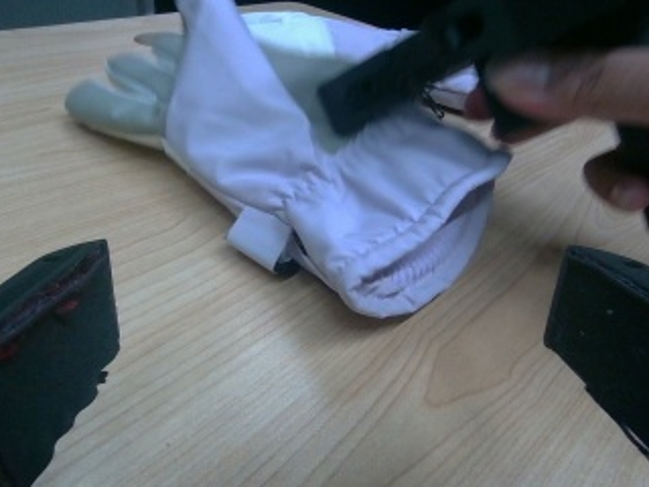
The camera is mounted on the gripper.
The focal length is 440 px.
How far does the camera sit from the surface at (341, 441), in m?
It's roughly 0.131 m from the lens.
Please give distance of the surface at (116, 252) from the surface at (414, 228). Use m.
About 0.122 m, straight-line.
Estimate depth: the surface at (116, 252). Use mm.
179 mm, roughly.
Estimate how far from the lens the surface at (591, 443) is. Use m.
Maybe 0.143 m.
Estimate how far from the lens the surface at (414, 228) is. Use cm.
Depth: 16.8 cm.
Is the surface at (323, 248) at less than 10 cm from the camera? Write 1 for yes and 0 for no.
0
